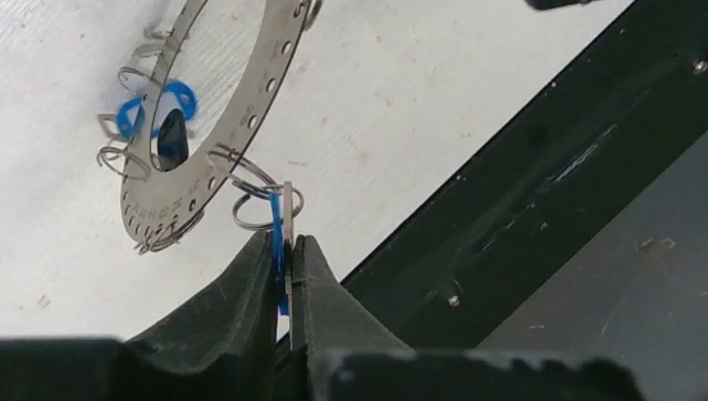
What is the distance between the camera and the spot at (181, 51)? Give it in millimeters. Roughly is fine. Number only.
282
The spot at (617, 265) — depth? Give it in millimeters. Roughly is fine. Number only.
472
Compared with the spot at (368, 393), is the spot at (345, 86) farther from the camera?
yes
Is the spot at (357, 64) nearer the camera than the spot at (693, 156), or is it the reverse?
spot at (357, 64)
the camera and the spot at (45, 118) less than 150 mm apart?
no
If you measured straight from the spot at (617, 265) to the spot at (45, 118) with a ruler, what would you get? Give it in millimeters. Roughly is fine. Number only.
434
What distance separates the spot at (357, 64) from the spot at (693, 156)? Give it in millimeters. Roughly is fine. Number only.
294
If you stretched a string from the spot at (368, 393) straight to the spot at (181, 51), how long would it be? Give it in millimeters. Roughly is fine. Number only.
280
